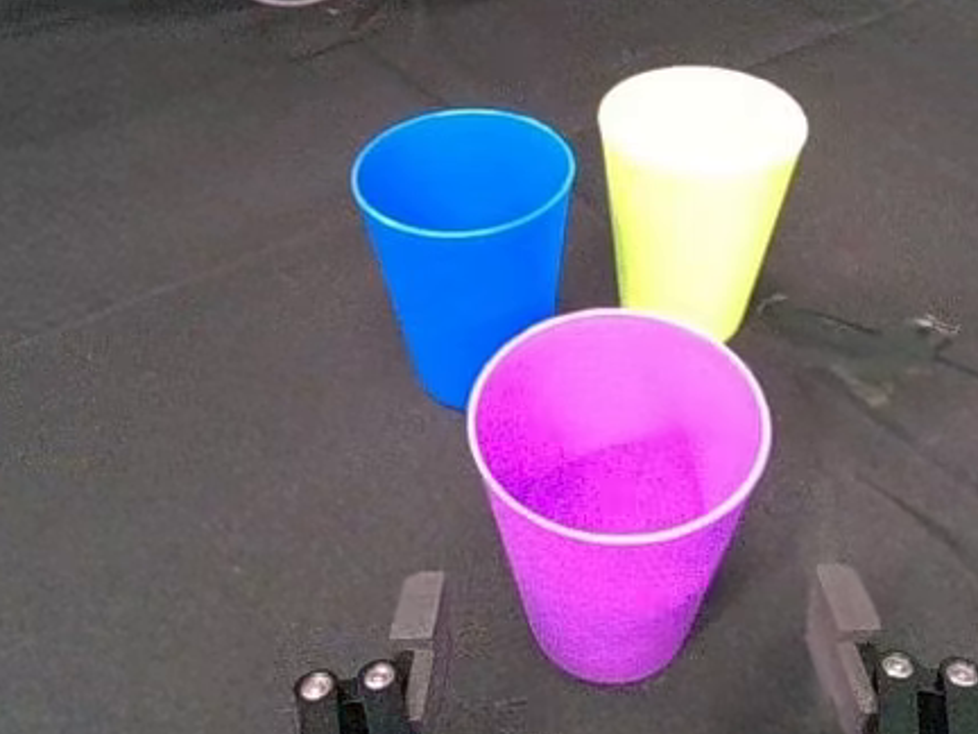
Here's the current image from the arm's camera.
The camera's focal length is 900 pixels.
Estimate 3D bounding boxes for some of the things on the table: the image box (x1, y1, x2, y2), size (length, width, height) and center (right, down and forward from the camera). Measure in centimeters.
- purple cup: [466, 308, 772, 684], [6.4, 6.2, 8.5], [2.9, 3.7, 21.8] cm

